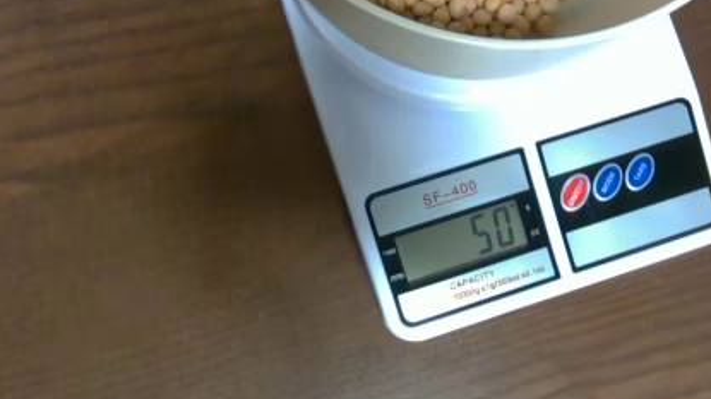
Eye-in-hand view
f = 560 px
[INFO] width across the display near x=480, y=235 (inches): 0.8
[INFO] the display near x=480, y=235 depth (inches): 8.8
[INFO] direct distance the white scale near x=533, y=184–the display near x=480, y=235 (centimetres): 3.0
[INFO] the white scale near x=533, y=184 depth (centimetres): 22.4
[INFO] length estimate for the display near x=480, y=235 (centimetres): 5.1
